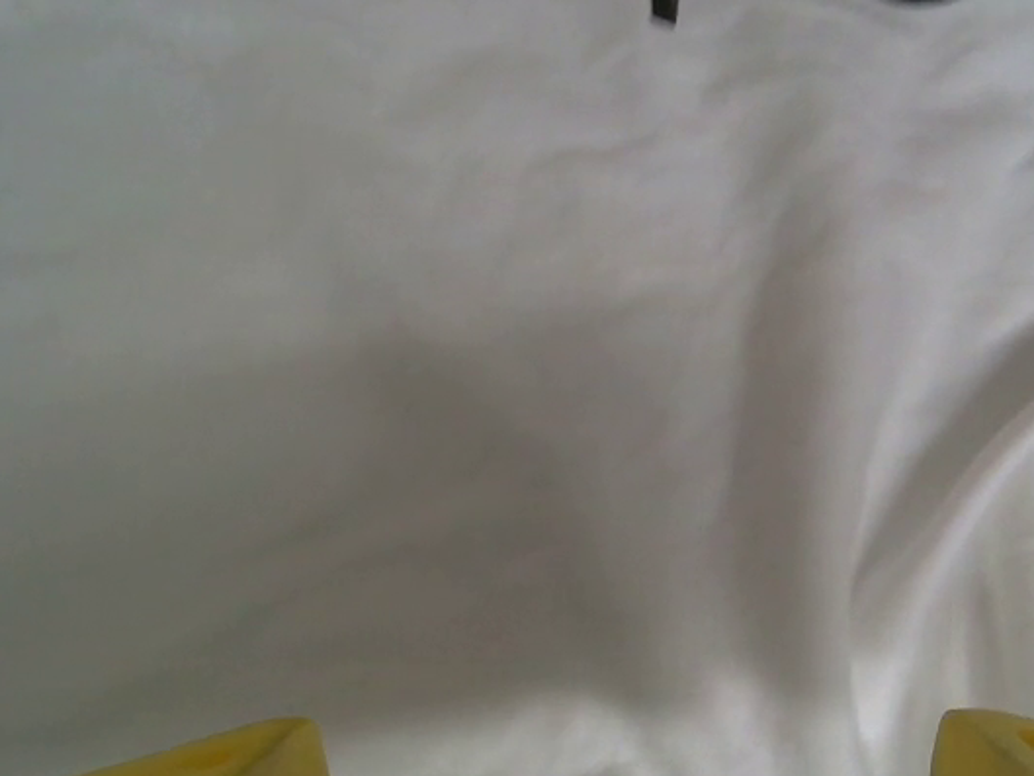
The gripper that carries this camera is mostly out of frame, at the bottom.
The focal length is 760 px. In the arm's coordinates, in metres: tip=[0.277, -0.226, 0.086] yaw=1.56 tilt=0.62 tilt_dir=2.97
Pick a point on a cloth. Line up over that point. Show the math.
Cloth: at (597, 409)
Going straight down, the gripper lands at: (590, 685)
Gap right in the picture ~ 0.002 m
Gap up in the picture ~ 0.059 m
Picture right, in the arm's axes = (cos(yaw), sin(yaw)) = (cos(1.56), sin(1.56)) = (0.011, 1.000)
Picture up, in the arm's axes = (-sin(yaw), cos(yaw)) = (-1.000, 0.011)
Move = gap right * picture right + gap up * picture up = 0.002 * (0.011, 1.000) + 0.059 * (-1.000, 0.011) = (-0.059, 0.003) m
Goal = tip + move = (0.277, -0.226) + (-0.059, 0.003) = (0.218, -0.223) m
Distance to move = sqrt((-0.059)**2 + 0.003**2) = 0.059 m
Lined up already (within 0.02 m)? 0.059 >= 0.02, so no
